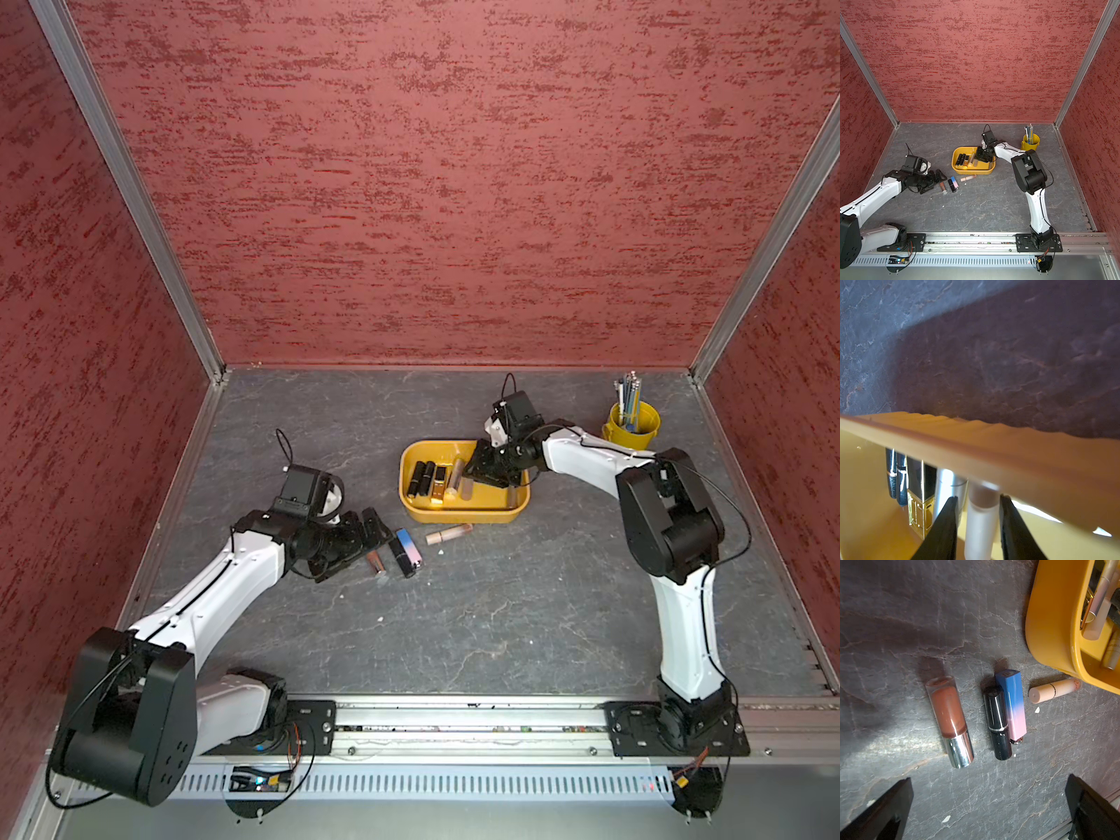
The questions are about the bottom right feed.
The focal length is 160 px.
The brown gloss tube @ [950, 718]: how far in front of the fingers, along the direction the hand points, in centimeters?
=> 4.4
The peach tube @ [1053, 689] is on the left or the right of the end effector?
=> right
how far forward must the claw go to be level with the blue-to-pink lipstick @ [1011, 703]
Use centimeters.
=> 7.8
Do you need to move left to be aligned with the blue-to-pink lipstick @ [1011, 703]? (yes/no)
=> no
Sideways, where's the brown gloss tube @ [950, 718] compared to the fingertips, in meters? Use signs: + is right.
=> -0.031
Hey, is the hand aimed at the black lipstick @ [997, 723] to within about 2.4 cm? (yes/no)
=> yes
